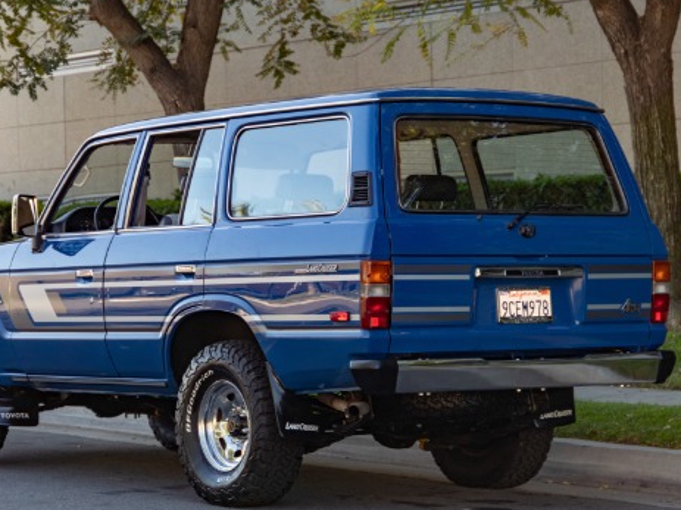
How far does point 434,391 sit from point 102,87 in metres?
17.4

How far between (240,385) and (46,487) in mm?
1916

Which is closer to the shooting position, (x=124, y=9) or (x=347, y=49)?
(x=124, y=9)

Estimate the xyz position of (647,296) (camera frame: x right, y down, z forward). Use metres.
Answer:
(1.62, 0.22, 8.54)

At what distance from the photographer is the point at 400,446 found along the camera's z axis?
8.97 meters

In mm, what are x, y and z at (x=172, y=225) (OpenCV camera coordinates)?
(-938, -165, 9004)

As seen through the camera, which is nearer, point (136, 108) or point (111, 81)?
point (111, 81)

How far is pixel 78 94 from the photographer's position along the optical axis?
27304 mm

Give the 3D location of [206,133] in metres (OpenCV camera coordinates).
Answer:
(-0.75, -0.69, 9.04)

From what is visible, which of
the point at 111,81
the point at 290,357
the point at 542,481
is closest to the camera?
the point at 290,357

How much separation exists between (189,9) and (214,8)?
32cm

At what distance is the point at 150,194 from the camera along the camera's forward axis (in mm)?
11438

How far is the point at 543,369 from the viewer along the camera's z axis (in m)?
8.09

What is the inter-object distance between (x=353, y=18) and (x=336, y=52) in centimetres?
812

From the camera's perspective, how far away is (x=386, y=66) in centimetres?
2239

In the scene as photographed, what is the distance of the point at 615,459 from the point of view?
953 centimetres

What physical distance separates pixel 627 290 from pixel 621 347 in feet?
1.02

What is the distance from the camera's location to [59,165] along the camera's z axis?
27.7 meters

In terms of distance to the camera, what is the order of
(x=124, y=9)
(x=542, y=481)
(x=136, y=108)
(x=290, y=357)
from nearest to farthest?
(x=290, y=357), (x=542, y=481), (x=124, y=9), (x=136, y=108)

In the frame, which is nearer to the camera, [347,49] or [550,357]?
[550,357]

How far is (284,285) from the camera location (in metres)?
8.04

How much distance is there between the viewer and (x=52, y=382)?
988 centimetres

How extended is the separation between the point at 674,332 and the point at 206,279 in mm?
7358
